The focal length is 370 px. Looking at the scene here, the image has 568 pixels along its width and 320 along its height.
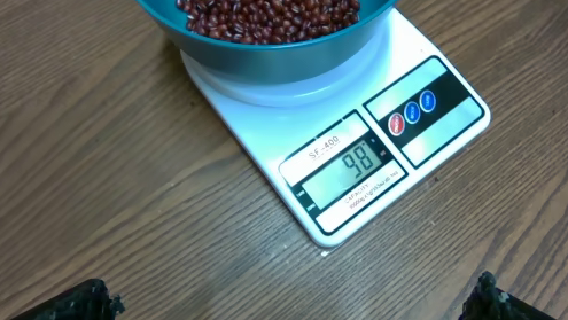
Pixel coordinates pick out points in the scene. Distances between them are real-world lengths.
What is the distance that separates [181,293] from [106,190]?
0.088 metres

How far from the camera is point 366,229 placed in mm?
240

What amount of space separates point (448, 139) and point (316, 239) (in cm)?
11.1

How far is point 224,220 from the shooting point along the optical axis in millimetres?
246

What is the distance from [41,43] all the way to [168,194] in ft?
0.559

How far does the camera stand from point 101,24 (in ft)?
1.006

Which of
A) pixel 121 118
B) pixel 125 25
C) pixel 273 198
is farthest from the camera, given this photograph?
pixel 125 25

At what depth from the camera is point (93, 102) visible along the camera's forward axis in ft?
0.923

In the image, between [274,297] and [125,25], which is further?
[125,25]

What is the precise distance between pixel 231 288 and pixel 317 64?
144 mm

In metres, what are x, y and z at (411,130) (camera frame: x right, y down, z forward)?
(0.085, -0.020, 0.246)

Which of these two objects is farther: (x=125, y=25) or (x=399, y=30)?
(x=125, y=25)

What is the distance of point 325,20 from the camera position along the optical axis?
0.235m

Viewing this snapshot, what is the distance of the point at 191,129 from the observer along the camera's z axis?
271 millimetres

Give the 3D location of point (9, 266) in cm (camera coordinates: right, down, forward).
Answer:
(-17.6, 6.9, 24.0)

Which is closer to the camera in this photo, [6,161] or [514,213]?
[514,213]

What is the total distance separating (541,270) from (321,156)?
157 mm

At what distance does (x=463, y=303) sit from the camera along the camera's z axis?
22.3cm

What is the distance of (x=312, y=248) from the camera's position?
9.35 inches

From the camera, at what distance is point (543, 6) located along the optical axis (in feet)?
0.984

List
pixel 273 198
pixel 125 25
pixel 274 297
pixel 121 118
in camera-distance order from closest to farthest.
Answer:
pixel 274 297
pixel 273 198
pixel 121 118
pixel 125 25

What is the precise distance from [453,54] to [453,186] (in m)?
0.108

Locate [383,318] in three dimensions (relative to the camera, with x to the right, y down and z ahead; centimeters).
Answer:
(6.1, 9.6, 22.1)
